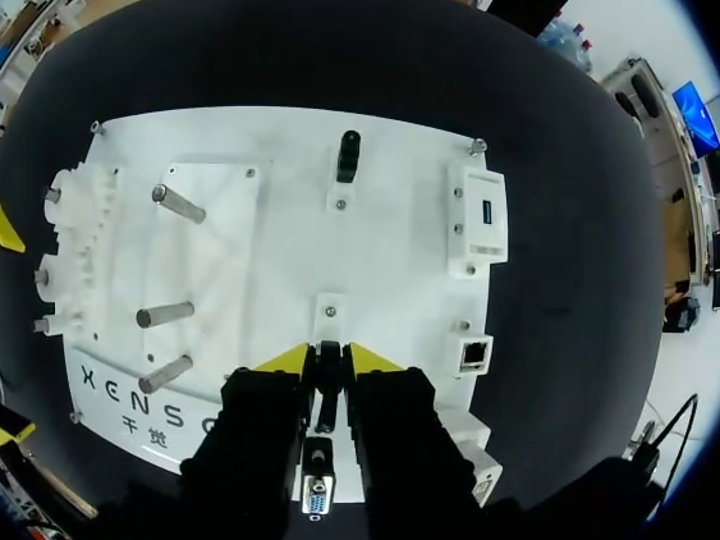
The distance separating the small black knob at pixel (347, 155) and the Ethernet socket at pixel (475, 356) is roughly 11.7 centimeters.
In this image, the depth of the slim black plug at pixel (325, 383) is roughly 9.7 centimeters.
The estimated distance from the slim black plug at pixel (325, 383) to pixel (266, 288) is 5.9 centimeters.
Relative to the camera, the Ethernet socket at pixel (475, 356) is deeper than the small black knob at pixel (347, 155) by 2.9 centimeters.
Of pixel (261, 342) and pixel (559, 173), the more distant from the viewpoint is pixel (559, 173).
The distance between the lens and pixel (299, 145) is 13.6 centimeters.
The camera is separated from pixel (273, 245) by 13.2 centimeters.
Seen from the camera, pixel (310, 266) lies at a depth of 13.4 centimeters.
